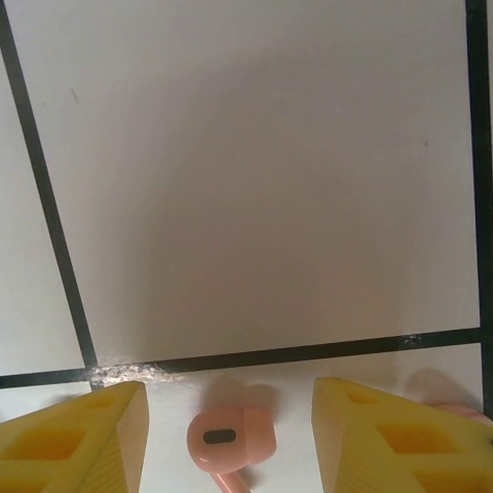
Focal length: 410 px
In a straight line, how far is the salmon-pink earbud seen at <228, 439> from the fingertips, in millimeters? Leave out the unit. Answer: 12
